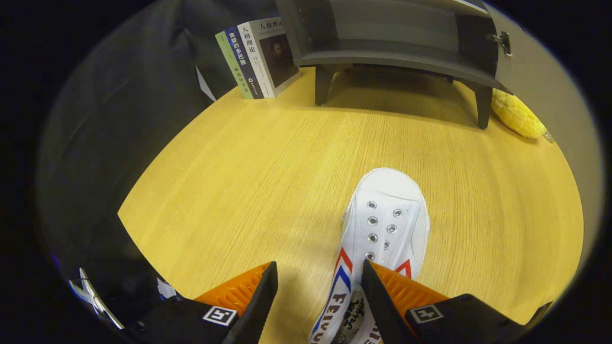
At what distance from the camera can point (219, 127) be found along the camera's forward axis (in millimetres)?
386

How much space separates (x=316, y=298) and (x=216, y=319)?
0.12 metres

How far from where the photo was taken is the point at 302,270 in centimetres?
16.8

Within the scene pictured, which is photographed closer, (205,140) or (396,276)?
(396,276)

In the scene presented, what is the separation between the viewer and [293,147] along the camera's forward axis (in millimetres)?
281

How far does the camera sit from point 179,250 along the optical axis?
0.21m

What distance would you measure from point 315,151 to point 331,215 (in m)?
0.11

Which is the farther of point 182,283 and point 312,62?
point 312,62

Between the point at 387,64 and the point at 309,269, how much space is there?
30.1cm

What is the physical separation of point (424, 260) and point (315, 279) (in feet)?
0.36

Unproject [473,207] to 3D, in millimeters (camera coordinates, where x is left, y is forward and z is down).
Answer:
(-193, 158, 41)

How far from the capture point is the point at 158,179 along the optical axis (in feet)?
1.10

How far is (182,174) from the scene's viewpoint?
1.037ft

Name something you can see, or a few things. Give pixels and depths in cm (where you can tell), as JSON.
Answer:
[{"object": "grey shoe cabinet", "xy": [394, 28]}, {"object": "white shoe", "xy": [379, 235]}, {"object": "wooden table", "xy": [246, 194], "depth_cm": 24.7}]

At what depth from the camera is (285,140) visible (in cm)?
29.4

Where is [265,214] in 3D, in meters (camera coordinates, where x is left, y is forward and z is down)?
(0.049, 0.221, 0.056)

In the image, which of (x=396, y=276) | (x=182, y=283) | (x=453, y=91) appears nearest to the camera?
(x=396, y=276)

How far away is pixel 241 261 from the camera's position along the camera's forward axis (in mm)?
187
